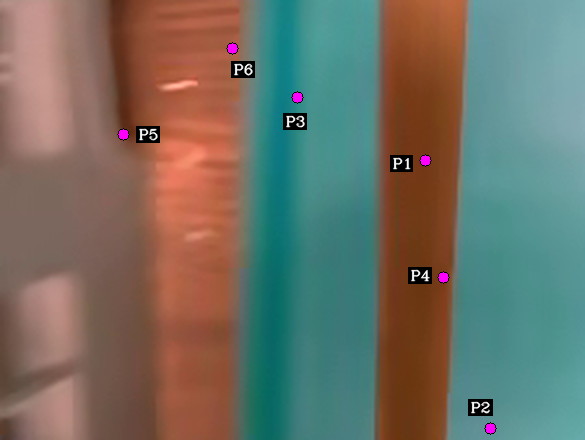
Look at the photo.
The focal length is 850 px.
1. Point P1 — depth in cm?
Approx. 8cm.
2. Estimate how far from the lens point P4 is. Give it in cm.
Approx. 8cm.
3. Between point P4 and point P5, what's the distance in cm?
Approx. 25cm.
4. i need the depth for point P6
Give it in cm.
Approx. 31cm.
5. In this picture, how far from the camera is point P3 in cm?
Approx. 30cm.
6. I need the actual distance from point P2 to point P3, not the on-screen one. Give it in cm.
Approx. 14cm.
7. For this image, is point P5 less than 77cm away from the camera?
Yes.
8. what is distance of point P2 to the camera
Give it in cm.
Approx. 30cm.
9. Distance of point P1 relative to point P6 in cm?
Approx. 24cm.
